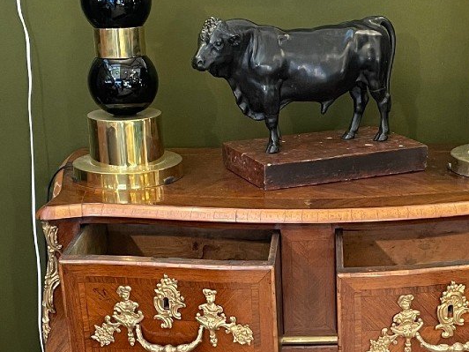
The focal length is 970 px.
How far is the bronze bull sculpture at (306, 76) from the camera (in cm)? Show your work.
Endpoints: (192, 66), (393, 66)
Real size ≈ 34.4 cm
Size in pixels = 393 − 192 = 201 px
Distance from the camera = focal length × real size / size in pixels = 970 × 34.4 / 201 = 166.0 cm
